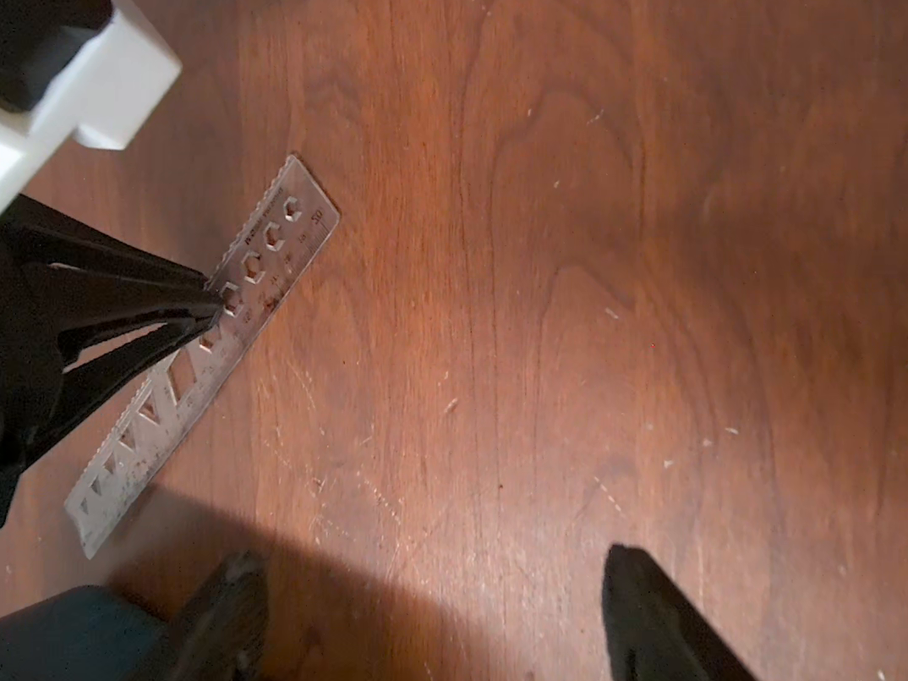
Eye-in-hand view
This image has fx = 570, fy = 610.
In your own frame, how far and which ways do you need to move to touch the ruler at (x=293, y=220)? (in inches) A rough figure will do. Tell me briefly. -> It needs 2 in left, 0 in up and 5 in forward.
